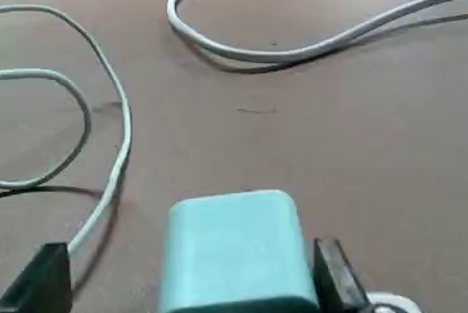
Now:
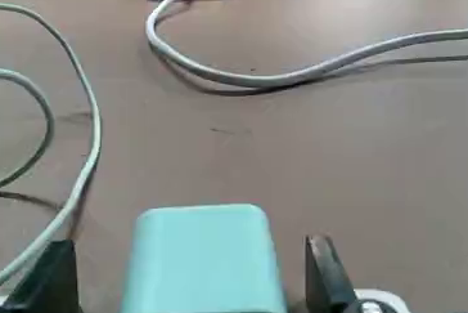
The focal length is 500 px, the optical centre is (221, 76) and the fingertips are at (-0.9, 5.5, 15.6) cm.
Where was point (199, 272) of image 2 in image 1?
[230, 261]
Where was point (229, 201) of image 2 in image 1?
[256, 187]
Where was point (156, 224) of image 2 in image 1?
[186, 216]
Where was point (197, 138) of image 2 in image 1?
[224, 120]
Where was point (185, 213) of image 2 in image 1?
[213, 202]
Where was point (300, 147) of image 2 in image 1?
[325, 122]
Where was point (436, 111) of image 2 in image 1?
[464, 73]
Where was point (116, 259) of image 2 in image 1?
[155, 248]
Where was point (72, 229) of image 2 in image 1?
[111, 221]
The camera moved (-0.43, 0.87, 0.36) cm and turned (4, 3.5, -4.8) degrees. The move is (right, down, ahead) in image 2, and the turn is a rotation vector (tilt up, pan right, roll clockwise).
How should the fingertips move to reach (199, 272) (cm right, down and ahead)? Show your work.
Same point in image 1: (230, 261)
Lens distortion: small
Without the rotation = (230, 261) rotated by (-4, -3.5, 4.8) degrees = (182, 301)
Parallax in y = 301 − 272 = 29 px
Pixels from centre = 301 − 76 = 225 px
Depth = (focal length × move down − pixels from centre × move ahead) / parallax = (500 × 0.87 − 225 × 0.36) / 29 = (435 − 81) / 29 = 354 / 29 = 12.2 cm
Right of the camera = (x − centre x) × depth / focal length = (199 − 221) × 12.2 / 500 = -0.5 cm
Down from the camera = (y − centre y) × depth / focal length = (272 − 76) × 12.2 / 500 = 4.8 cm
From the fingertips = (right, down, depth) − fingertips = (-0.5, 4.8, 12.2) − (-0.9, 5.5, 15.6) = (0.4, -0.7, -3.4) cm
Between the fingers? maybe
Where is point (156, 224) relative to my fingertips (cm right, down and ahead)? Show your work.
Same point in image 1: (186, 216)
Lens distortion: small
Without the rotation = (186, 216) rotated by (-4, -3.5, 4.8) degrees = (141, 251)
Parallax in y = 251 − 224 = 27 px
Pixels from centre = 251 − 76 = 175 px
Depth = (focal length × move down − pixels from centre × move ahead) / parallax = (500 × 0.87 − 175 × 0.36) / 27 = (435 − 63) / 27 = 372 / 27 = 13.8 cm
Right of the camera = (x − centre x) × depth / focal length = (156 − 221) × 13.8 / 500 = -1.8 cm
Down from the camera = (y − centre y) × depth / focal length = (224 − 76) × 13.8 / 500 = 4.1 cm
From the fingertips = (right, down, depth) − fingertips = (-1.8, 4.1, 13.8) − (-0.9, 5.5, 15.6) = (-0.9, -1.4, -1.8) cm
Between the fingers? maybe
